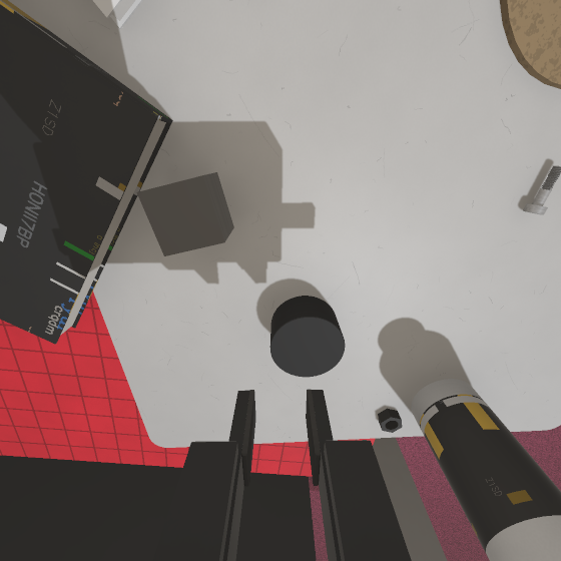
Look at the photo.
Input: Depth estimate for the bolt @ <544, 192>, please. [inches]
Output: 5.7
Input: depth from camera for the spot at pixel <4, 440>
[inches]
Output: 9.3
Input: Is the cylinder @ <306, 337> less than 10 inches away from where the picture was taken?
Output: yes
